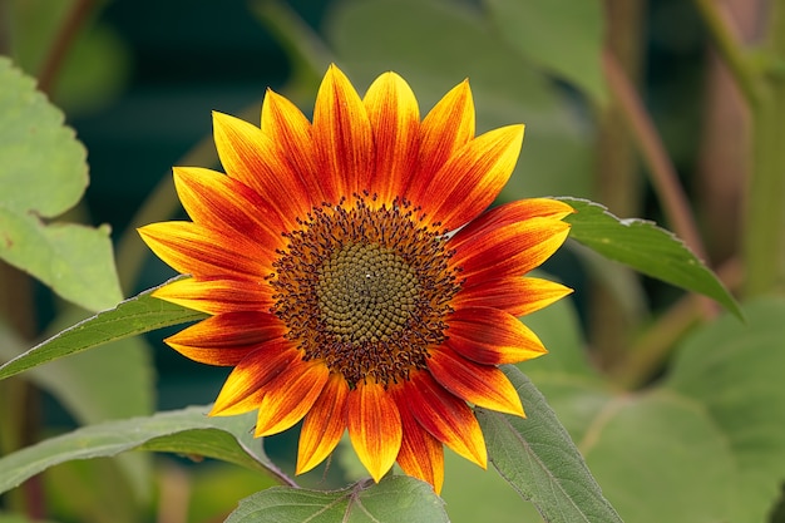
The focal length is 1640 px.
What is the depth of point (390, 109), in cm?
44.4
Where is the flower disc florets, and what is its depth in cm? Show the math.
Position in the image: (364, 289)
Opposite edges: (301, 223), (426, 351)
Span in the image = sqrt((426 - 301)**2 + (351 - 223)**2) = 179 px
Real span ~ 5.0 cm
Depth = focal length * real span / span in the image = 1640 * 5.0 / 179 = 45.8 cm
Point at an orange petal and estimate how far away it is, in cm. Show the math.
Position in the image: (342, 137)
Opposite edges: (334, 65), (349, 196)
Span in the image = sqrt((349 - 334)**2 + (196 - 65)**2) = 132 px
Real span ~ 3.6 cm
Depth = focal length * real span / span in the image = 1640 * 3.6 / 132 = 44.7 cm
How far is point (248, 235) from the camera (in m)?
0.447
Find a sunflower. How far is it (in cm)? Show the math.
Position in the image: (361, 272)
Opposite edges: (222, 114), (485, 464)
Span in the image = sqrt((485 - 222)**2 + (464 - 114)**2) = 438 px
Real span ~ 11.8 cm
Depth = focal length * real span / span in the image = 1640 * 11.8 / 438 = 44.2 cm
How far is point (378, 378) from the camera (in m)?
0.444
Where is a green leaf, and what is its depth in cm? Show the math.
Position in the image: (645, 250)
Opposite edges: (558, 198), (740, 311)
Span in the image = sqrt((740 - 558)**2 + (311 - 198)**2) = 214 px
Real span ~ 6.1 cm
Depth = focal length * real span / span in the image = 1640 * 6.1 / 214 = 46.7 cm
